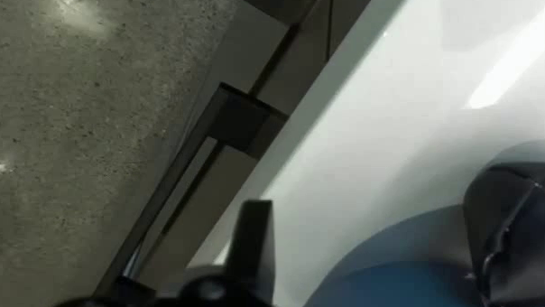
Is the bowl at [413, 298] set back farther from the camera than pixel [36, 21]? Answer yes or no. No
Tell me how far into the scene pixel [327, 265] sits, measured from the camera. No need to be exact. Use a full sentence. Pixel [327, 265] has a depth from the camera of 31 centimetres.
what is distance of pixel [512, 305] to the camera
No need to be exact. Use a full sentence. In camera coordinates, pixel [512, 305] has a depth of 24 centimetres.
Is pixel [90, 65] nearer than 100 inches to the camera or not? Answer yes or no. Yes
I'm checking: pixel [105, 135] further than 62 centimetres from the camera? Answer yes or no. Yes
